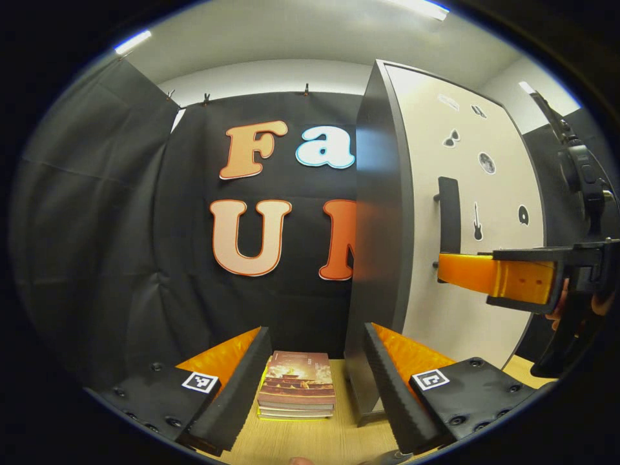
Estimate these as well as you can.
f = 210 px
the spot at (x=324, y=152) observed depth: 75 centimeters
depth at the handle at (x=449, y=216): 20 centimeters
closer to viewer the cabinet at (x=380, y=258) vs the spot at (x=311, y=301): the cabinet at (x=380, y=258)
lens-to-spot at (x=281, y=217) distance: 72 centimeters
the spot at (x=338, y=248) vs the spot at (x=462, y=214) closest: the spot at (x=462, y=214)
